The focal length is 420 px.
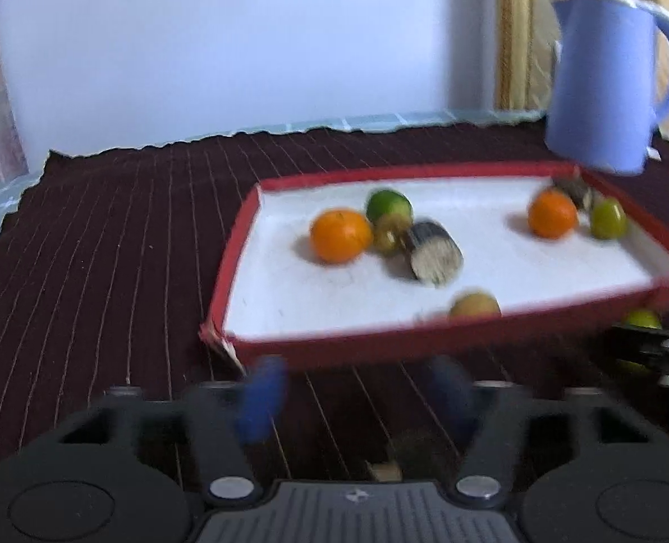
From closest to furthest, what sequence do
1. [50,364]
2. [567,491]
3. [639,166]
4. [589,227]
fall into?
1. [567,491]
2. [50,364]
3. [589,227]
4. [639,166]

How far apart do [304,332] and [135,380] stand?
0.103m

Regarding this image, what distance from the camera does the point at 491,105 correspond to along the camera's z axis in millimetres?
768

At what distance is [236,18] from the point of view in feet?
2.438

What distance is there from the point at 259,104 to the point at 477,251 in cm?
71.2

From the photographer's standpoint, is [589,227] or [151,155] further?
[151,155]

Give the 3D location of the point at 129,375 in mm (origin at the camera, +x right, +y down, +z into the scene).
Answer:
(-118, 60, 215)

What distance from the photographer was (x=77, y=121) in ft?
2.776

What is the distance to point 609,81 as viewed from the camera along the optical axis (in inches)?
15.14

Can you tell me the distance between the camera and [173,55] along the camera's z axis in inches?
30.74

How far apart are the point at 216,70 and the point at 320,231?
709 mm

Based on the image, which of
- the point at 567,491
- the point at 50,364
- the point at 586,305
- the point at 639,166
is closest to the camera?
the point at 567,491

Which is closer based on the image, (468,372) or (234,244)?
(468,372)

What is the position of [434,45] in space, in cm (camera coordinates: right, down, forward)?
(20.7, -47.8, 77.9)

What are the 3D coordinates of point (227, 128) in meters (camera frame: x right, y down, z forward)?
(-0.243, -0.319, 0.882)

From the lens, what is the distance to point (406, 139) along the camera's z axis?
51.8 centimetres

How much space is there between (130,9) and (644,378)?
1.036 metres

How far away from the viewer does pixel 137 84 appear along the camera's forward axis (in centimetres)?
81.3

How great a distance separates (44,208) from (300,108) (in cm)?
58.5

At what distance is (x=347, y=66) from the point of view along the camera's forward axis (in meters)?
0.810

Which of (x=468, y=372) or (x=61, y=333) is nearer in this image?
(x=468, y=372)

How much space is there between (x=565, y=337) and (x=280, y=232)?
0.732ft

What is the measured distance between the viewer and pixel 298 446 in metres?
0.178
